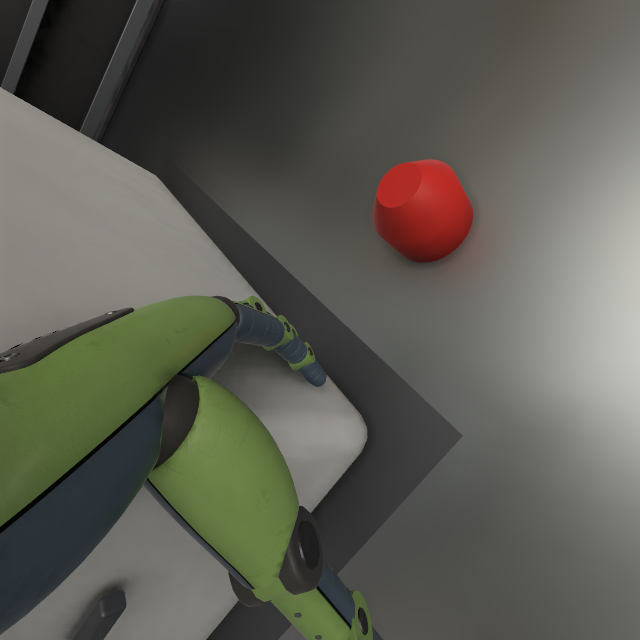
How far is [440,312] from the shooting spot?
0.224m

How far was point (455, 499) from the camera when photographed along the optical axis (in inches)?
7.55

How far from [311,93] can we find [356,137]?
11.8 cm

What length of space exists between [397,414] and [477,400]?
53mm

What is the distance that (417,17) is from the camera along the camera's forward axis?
30.3cm

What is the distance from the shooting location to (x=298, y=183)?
0.356 metres

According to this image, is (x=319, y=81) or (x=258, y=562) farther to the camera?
(x=319, y=81)

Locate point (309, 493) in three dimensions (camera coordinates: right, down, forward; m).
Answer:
(-0.007, 0.110, 0.206)

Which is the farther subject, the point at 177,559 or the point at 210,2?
the point at 210,2

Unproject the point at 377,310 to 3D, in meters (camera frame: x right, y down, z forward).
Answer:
(0.045, -0.007, 0.255)

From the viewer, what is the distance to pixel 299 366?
0.207 meters

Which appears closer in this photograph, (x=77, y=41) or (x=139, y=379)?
(x=139, y=379)

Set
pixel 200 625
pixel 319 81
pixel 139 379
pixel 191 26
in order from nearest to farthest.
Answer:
1. pixel 139 379
2. pixel 200 625
3. pixel 319 81
4. pixel 191 26

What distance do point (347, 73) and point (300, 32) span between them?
0.151 metres

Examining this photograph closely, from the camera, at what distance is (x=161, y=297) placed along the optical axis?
19.6 centimetres

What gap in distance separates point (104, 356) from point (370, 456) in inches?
8.06

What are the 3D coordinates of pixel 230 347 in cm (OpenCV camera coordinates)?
(-3.0, 0.9, 11.0)

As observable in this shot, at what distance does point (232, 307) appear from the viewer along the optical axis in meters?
0.130

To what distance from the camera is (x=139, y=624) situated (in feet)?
0.570

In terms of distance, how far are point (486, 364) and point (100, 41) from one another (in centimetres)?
152.4

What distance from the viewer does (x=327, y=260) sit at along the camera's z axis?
302 mm

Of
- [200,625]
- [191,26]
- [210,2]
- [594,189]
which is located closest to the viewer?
[594,189]

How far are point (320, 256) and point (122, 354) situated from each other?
0.832ft
